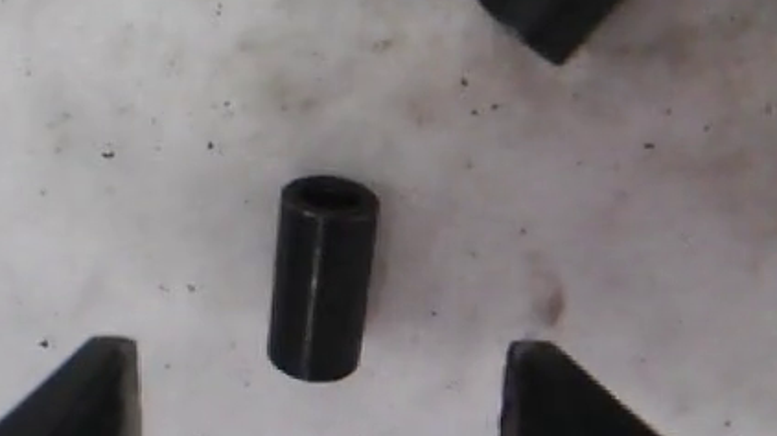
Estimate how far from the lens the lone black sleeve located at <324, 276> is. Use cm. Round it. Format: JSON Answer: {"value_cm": 16}
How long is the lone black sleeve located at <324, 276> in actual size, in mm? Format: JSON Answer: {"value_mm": 38}
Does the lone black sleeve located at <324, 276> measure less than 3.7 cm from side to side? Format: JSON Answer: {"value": true}
